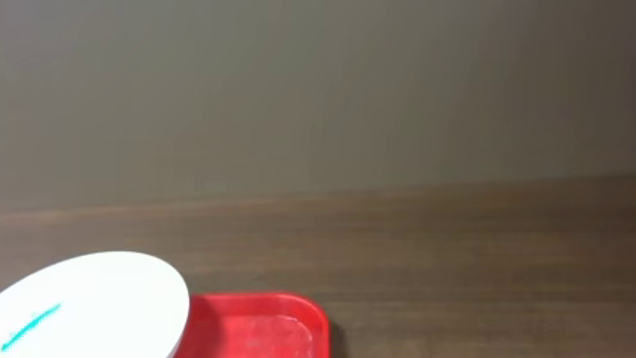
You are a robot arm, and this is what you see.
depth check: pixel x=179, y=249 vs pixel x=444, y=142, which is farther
pixel x=444, y=142
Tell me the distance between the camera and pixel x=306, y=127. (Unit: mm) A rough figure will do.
591
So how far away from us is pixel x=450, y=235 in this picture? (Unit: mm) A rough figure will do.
502
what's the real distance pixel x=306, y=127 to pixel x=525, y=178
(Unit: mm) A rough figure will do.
278
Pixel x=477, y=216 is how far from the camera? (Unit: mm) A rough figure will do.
539
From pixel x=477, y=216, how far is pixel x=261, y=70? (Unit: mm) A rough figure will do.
295
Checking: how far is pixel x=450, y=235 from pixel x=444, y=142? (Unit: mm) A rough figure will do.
140
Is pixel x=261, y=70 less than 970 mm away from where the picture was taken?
yes
